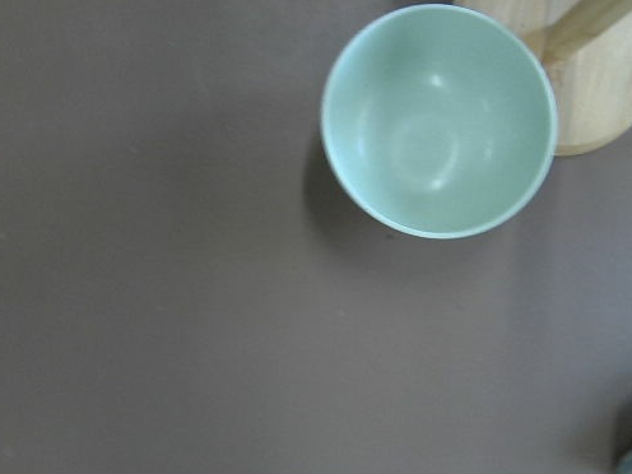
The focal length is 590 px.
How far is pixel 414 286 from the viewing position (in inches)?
14.78

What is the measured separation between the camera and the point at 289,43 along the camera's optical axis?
382mm

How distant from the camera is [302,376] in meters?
0.37

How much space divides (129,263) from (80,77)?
118mm

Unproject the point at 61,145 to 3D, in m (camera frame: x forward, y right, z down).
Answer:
(0.367, -0.153, -0.055)

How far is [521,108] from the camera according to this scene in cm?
34.7

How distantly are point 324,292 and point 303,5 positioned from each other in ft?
0.61

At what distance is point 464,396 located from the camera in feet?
1.22

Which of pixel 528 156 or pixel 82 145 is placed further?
pixel 82 145

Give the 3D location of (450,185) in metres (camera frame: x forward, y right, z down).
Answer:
(0.372, 0.086, -0.033)

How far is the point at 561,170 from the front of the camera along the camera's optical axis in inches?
15.27

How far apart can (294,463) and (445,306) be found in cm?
13.5

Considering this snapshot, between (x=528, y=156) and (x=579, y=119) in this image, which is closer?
(x=528, y=156)

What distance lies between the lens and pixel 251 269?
14.53 inches

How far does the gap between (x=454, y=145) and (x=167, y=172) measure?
0.18 m

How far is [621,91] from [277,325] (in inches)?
10.84

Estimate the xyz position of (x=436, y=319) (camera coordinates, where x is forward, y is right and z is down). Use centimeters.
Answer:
(37.5, 7.7, 5.3)

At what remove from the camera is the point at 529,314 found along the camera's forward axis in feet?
1.24

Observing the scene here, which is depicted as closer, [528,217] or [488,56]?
[488,56]

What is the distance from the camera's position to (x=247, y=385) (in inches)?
14.31
